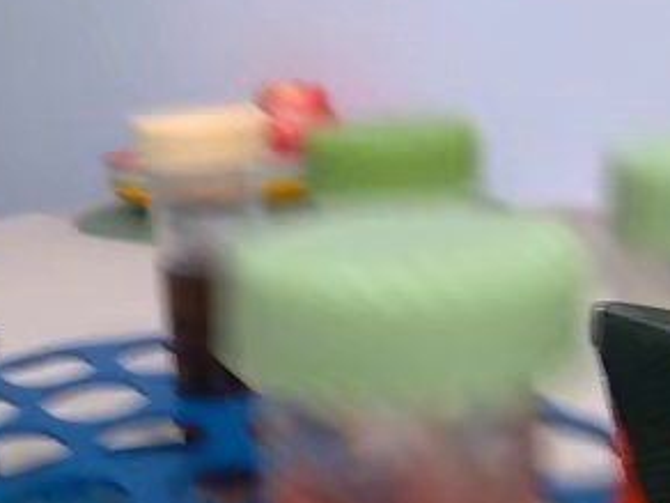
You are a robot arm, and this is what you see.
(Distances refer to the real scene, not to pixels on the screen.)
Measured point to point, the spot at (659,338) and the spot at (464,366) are 2.8 cm apart.
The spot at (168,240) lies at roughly 21.9 cm from the camera.
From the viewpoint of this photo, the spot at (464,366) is 7.9 cm away.
